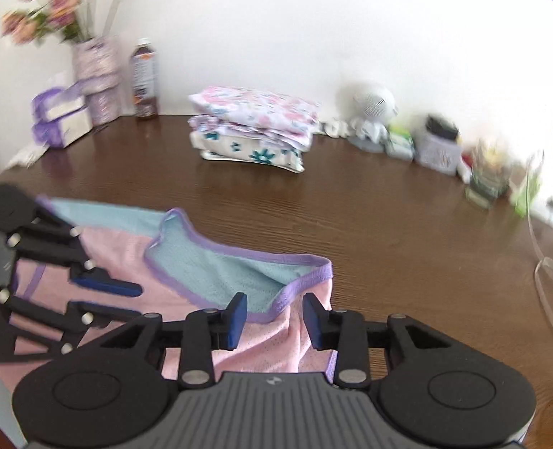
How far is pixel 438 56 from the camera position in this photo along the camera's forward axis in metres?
0.40

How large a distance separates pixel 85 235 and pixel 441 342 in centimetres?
32.9

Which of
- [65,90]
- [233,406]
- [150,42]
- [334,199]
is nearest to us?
[233,406]

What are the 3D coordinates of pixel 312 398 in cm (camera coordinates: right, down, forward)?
(0.8, 3.5, 4.6)

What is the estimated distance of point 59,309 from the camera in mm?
178

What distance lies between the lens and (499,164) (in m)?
0.38

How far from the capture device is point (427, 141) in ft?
1.52

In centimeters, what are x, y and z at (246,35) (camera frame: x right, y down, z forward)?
(-6.4, -41.2, 47.6)

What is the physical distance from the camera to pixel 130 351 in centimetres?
6.0

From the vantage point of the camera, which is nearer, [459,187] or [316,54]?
[459,187]

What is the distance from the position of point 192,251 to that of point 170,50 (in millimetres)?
549

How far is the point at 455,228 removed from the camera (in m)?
0.33

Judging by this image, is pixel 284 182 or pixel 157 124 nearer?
pixel 284 182

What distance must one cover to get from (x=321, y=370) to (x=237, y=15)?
0.64 metres

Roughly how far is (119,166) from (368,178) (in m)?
0.41

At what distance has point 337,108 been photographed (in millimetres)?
541

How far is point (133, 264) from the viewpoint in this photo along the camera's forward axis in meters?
0.23

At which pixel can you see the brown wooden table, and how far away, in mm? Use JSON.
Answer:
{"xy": [383, 224], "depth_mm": 317}
